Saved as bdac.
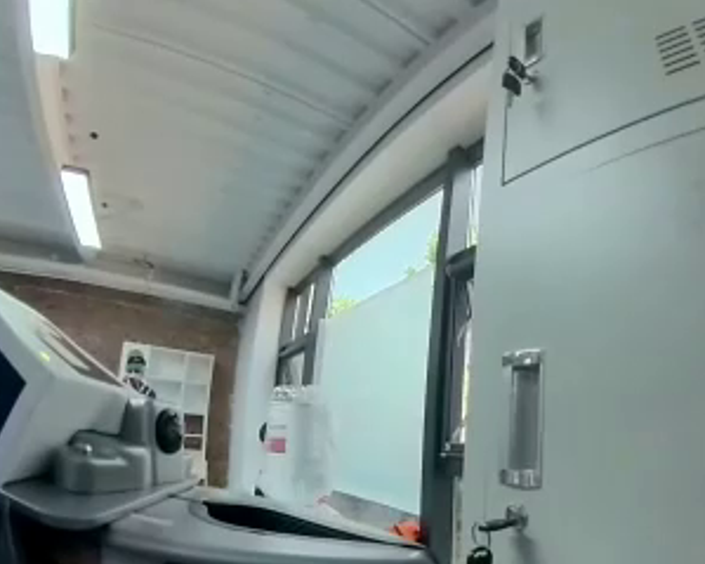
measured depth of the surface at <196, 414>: 4.17 meters
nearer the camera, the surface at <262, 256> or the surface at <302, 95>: the surface at <302, 95>
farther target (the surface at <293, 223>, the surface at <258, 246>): the surface at <258, 246>
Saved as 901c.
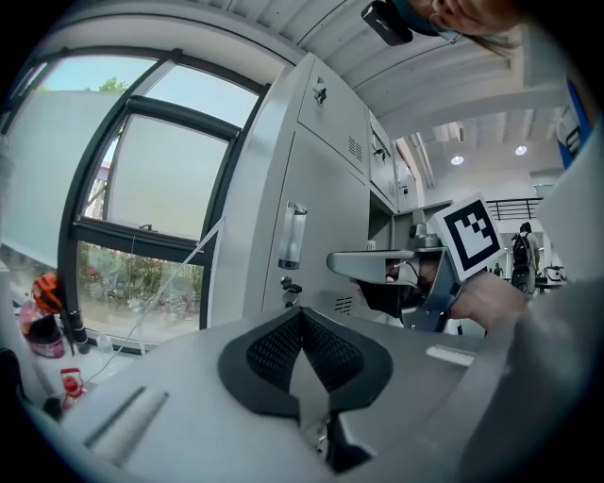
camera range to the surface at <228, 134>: 0.80 meters
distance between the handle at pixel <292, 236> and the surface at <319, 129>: 0.26 meters
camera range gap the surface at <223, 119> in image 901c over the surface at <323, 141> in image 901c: 0.48 meters
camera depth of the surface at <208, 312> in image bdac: 4.61 meters
